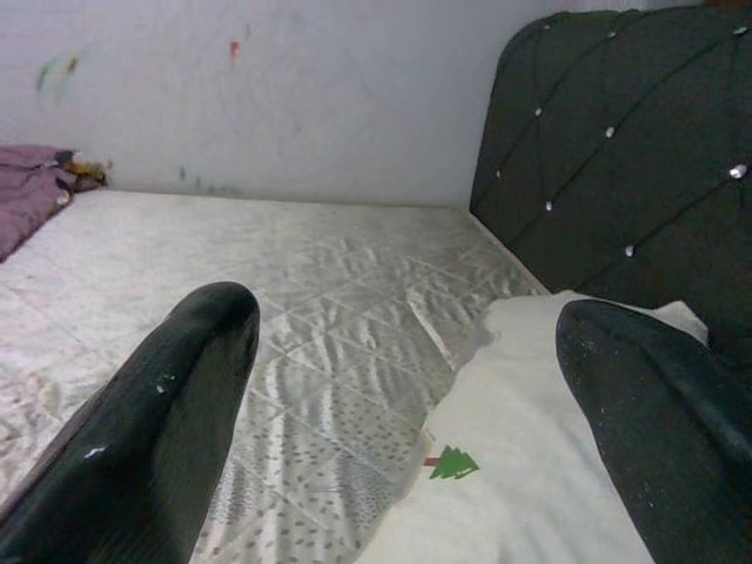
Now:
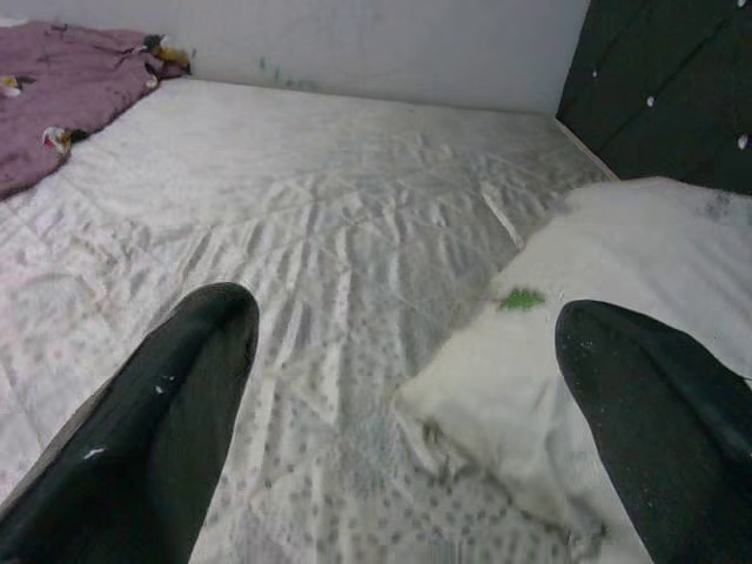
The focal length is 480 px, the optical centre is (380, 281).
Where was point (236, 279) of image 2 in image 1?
hidden
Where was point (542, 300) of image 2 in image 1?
[473, 466]
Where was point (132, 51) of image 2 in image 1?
[40, 166]
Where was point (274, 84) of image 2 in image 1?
[195, 191]
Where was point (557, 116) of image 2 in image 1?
[470, 210]
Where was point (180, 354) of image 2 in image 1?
on the gripper
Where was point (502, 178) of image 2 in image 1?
[425, 282]
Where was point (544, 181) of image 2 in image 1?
[465, 283]
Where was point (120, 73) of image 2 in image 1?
[27, 191]
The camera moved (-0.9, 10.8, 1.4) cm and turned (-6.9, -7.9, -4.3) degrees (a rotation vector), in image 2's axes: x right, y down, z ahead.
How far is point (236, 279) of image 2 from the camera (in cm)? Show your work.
In image 1: hidden, so can't triangulate
Depth by eye ≈ 61.9 cm
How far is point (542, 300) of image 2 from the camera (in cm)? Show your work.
In image 1: (473, 466)
Lens distortion: small
Without the rotation = (473, 466) rotated by (6.9, 7.9, 4.3) degrees = (527, 416)
Disparity in y = 416 - 300 = 116 px
Pixels from centre = 416 - 281 = 135 px
Depth = (focal length * move down - pixels from centre * move ahead) / disparity = (480 * 10.8 - 135 * 1.4) / 116 = (5184 - 189) / 116 = 4995 / 116 = 43.1 cm
